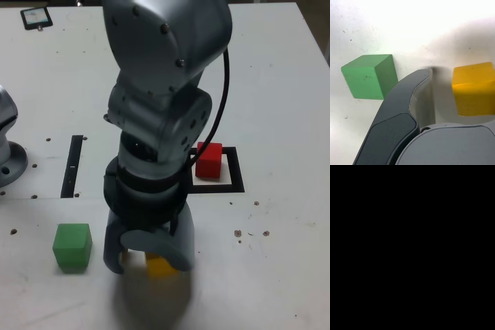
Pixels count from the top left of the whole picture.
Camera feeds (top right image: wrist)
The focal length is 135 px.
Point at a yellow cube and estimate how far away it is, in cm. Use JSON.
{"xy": [476, 90], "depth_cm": 11.9}
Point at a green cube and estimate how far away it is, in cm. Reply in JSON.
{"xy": [366, 79], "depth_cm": 13.7}
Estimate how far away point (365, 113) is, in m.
0.230
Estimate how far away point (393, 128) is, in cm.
6.8
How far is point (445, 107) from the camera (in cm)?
18.9
